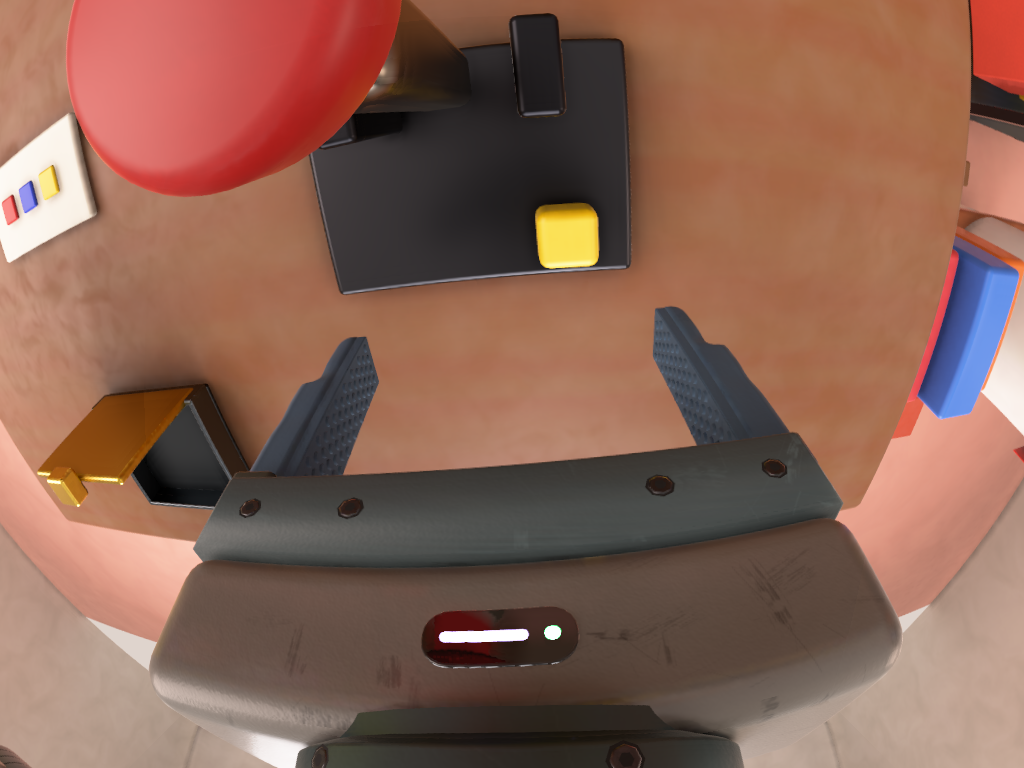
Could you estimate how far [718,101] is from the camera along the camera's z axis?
198 millimetres

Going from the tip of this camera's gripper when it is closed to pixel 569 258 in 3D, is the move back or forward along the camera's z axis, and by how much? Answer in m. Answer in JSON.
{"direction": "forward", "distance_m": 0.044}

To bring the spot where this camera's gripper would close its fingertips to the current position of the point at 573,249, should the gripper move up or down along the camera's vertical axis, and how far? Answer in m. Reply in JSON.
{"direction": "up", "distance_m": 0.047}

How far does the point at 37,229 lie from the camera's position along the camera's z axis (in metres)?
0.21

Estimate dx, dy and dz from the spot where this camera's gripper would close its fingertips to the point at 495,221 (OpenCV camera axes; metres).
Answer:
(-0.008, -0.067, 0.058)

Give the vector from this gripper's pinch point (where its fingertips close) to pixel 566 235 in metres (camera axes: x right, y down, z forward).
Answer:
(0.025, -0.053, 0.038)

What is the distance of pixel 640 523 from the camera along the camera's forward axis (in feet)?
0.21

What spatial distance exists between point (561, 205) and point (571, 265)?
2.9 cm

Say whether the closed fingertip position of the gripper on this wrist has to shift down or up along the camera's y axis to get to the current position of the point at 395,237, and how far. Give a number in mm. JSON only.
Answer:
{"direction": "up", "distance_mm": 61}

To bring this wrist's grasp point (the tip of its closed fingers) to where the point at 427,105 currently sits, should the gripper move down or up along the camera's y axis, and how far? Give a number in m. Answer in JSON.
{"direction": "up", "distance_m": 0.058}

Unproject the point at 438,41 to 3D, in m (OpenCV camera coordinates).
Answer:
(-0.017, -0.077, 0.085)

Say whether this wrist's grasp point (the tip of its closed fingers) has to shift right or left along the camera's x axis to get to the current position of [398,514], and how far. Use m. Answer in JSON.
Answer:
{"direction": "left", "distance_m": 0.018}

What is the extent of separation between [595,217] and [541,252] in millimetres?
30

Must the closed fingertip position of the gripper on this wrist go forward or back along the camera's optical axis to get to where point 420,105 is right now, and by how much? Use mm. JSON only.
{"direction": "back", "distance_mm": 64}

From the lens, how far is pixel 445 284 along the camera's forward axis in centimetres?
25.9

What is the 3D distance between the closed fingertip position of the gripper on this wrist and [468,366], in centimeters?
12.8

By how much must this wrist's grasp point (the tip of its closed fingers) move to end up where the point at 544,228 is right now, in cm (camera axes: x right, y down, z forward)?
(1.5, -5.6, 3.7)

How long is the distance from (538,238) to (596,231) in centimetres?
2.7

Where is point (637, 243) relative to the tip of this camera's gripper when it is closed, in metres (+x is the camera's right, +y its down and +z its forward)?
(0.069, -0.064, 0.081)

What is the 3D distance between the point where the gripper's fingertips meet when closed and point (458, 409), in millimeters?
151
